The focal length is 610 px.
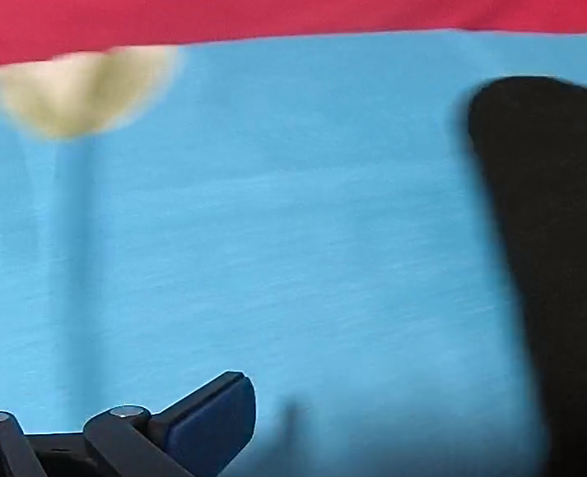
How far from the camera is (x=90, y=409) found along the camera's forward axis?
0.644ft

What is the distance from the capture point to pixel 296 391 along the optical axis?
0.672 ft

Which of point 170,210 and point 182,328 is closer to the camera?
point 182,328

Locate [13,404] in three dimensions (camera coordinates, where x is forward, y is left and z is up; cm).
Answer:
(19.5, 10.1, -5.7)

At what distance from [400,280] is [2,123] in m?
0.21

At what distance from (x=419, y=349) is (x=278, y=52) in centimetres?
19.7

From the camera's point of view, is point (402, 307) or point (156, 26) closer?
point (402, 307)

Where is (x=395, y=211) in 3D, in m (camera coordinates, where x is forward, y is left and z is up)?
(0.261, -0.044, 0.012)

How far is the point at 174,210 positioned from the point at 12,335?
0.09 m

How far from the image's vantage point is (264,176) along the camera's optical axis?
27.2cm

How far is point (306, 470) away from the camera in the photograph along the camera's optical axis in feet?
0.60

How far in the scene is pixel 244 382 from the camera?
13.7cm

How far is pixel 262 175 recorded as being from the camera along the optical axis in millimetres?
272

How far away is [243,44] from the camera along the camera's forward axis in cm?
34.1

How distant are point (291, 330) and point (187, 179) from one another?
0.09 meters

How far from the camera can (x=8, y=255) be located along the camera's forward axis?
237 millimetres

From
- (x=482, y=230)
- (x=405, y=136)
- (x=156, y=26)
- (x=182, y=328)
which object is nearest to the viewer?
(x=182, y=328)

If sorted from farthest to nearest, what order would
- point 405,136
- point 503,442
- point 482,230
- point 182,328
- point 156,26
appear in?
point 156,26, point 405,136, point 482,230, point 182,328, point 503,442

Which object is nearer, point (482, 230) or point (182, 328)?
point (182, 328)

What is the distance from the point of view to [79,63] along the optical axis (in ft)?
1.06

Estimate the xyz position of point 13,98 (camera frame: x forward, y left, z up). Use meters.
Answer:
(0.301, 0.155, 0.072)

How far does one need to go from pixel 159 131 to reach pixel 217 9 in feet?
1.59

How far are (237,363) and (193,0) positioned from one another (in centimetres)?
60.2
